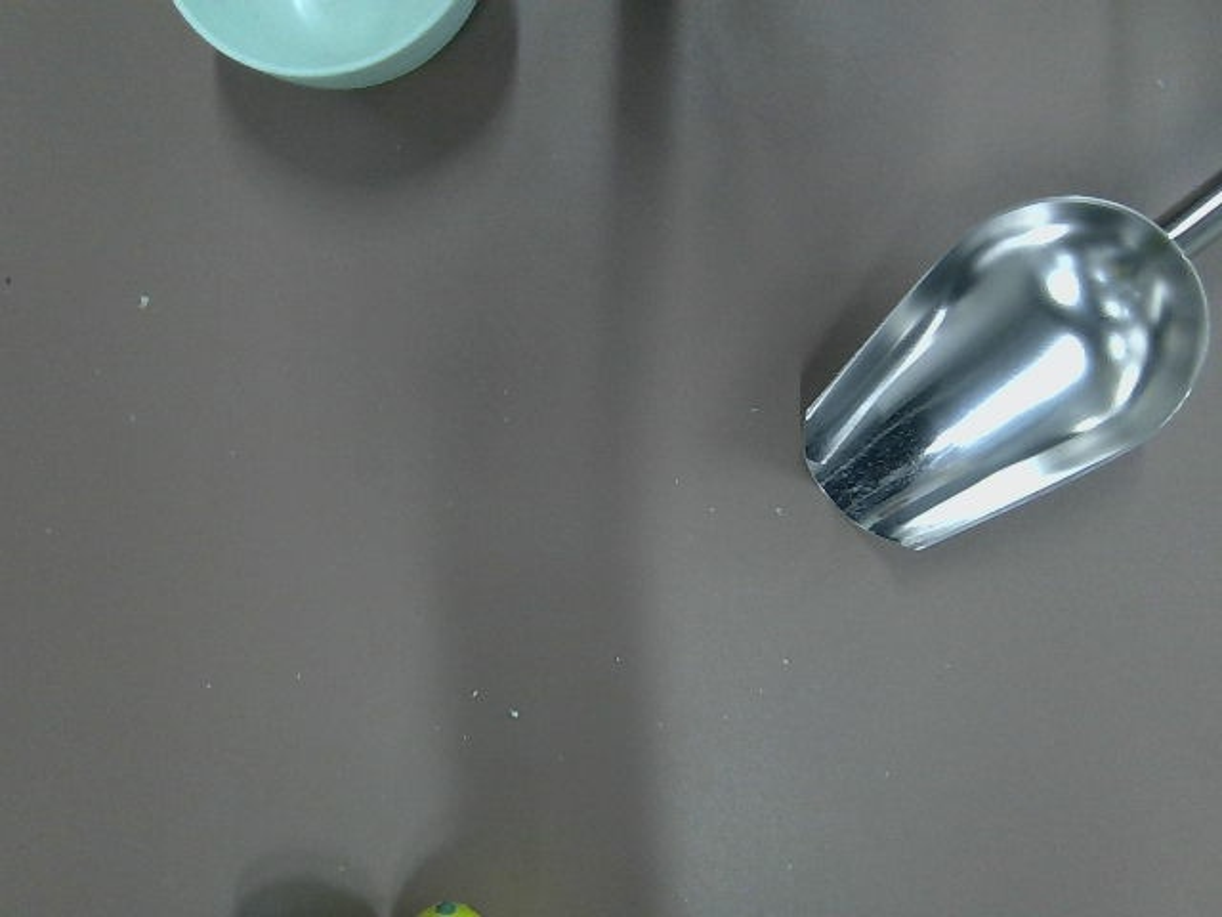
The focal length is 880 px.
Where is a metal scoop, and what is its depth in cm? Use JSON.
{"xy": [1045, 348], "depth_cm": 33.1}
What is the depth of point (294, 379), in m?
0.390
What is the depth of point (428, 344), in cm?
38.2
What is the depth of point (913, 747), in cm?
36.4
